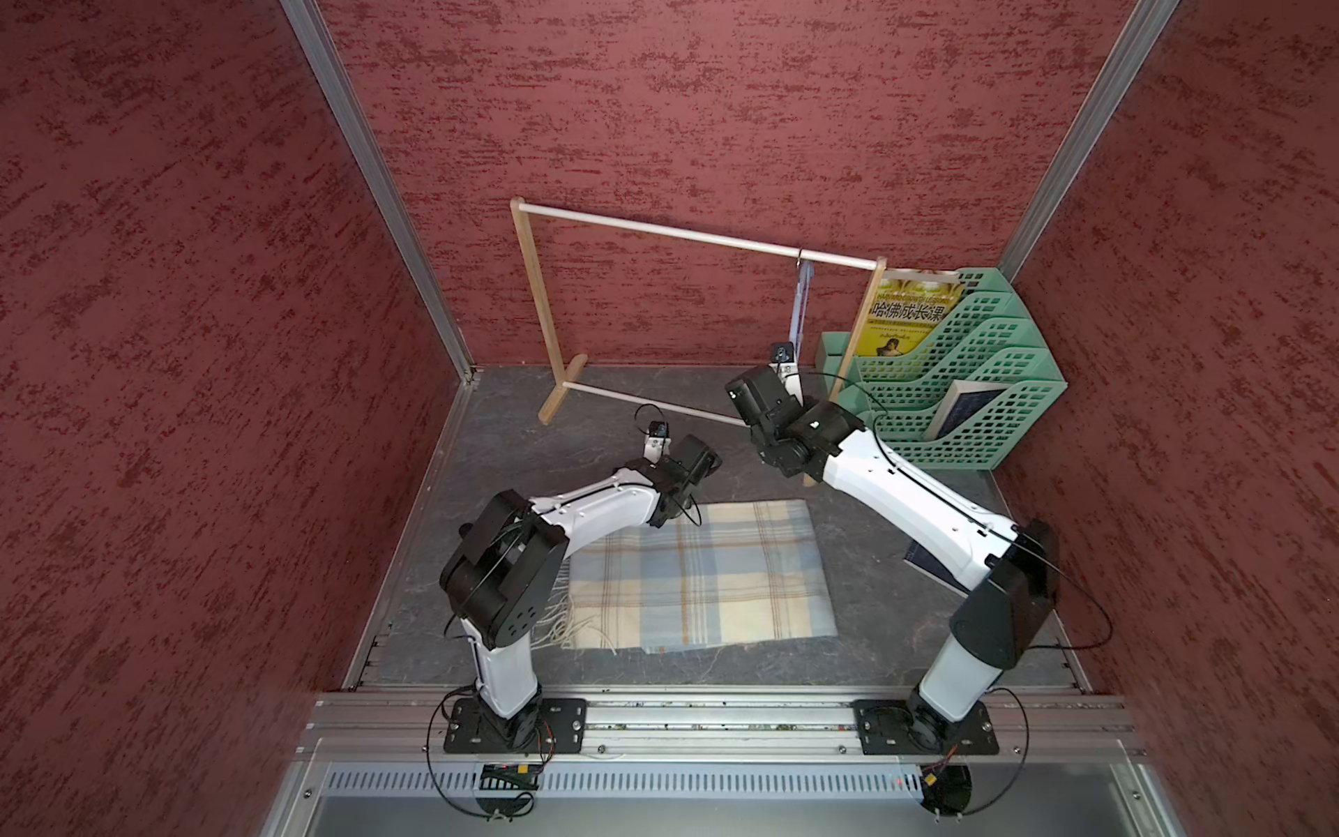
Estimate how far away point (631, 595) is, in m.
0.860
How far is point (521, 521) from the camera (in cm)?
52.4
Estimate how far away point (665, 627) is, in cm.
83.3
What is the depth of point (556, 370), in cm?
113.0
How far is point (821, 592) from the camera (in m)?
0.875
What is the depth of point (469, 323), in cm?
117.6
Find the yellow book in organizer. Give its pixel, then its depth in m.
(890, 329), 1.113 m
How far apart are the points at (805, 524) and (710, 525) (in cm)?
18.2
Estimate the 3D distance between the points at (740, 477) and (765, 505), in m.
0.088
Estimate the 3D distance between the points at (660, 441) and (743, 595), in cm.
29.9
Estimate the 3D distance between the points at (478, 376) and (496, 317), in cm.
17.4
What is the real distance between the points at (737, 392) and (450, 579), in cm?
37.5
